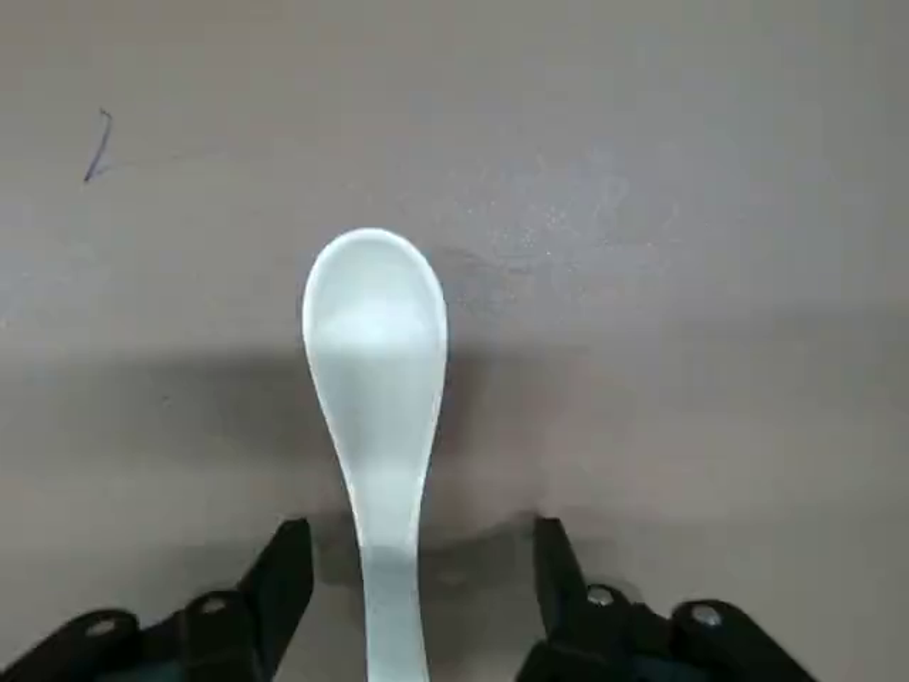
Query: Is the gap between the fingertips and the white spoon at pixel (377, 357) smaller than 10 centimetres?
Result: Yes.
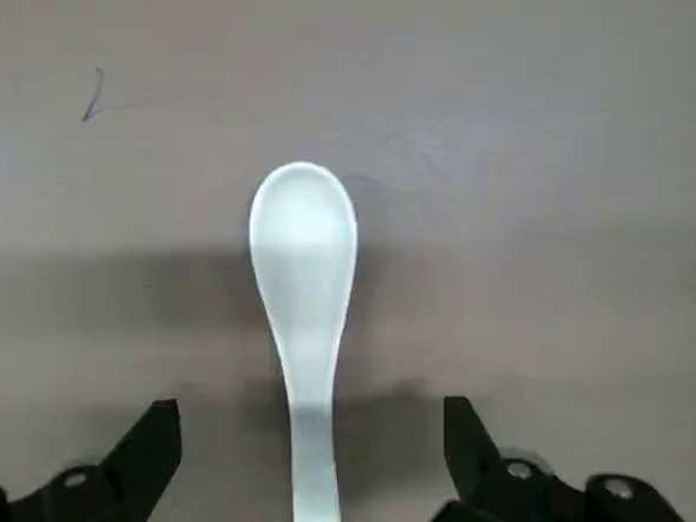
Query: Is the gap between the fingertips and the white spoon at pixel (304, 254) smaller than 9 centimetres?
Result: Yes.
